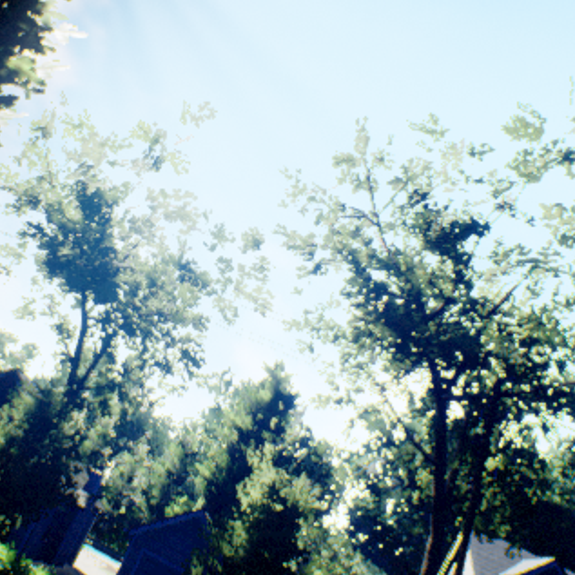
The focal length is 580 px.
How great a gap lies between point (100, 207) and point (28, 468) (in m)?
8.90

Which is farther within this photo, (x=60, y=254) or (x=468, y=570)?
(x=468, y=570)

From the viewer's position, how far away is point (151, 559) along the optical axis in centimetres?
2866

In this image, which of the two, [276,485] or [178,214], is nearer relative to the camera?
[276,485]

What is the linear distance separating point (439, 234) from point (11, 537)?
2468 cm

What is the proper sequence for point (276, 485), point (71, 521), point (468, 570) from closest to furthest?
point (276, 485), point (71, 521), point (468, 570)

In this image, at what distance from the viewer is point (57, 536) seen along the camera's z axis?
3240 cm

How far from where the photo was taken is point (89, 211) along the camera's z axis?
20.0 metres

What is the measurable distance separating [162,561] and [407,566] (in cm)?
5684

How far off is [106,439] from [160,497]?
32.1 feet

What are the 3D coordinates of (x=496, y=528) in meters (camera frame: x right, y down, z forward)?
(7.83, 9.19, 25.54)

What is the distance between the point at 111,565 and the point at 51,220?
38.8 meters

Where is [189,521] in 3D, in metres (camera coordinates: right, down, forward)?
(-5.02, 11.22, 29.42)

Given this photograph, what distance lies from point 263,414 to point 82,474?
31.1m

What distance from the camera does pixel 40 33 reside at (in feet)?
22.7

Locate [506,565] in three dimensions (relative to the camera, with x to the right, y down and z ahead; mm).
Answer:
(11952, 15378, 37384)

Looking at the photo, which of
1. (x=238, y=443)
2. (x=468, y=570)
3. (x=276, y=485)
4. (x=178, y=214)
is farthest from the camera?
(x=238, y=443)

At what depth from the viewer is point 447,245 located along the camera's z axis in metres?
23.0

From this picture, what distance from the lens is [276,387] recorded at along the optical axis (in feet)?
221

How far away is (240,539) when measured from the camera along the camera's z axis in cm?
1681

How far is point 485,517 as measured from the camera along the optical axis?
239 feet

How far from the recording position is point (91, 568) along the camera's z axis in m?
40.0
